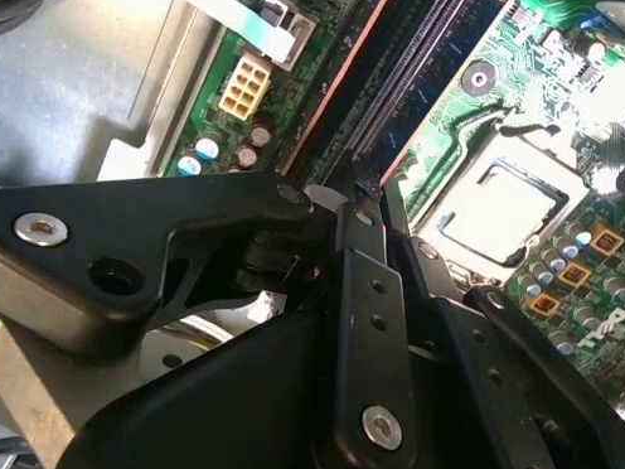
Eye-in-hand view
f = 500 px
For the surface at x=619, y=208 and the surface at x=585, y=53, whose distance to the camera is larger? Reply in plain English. I'd go with the surface at x=619, y=208.
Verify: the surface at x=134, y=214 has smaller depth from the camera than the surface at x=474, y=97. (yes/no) yes
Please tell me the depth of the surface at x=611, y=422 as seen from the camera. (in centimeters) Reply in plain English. That's 8.7 centimeters.
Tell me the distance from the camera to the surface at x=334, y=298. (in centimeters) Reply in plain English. Depth: 9.0 centimeters.
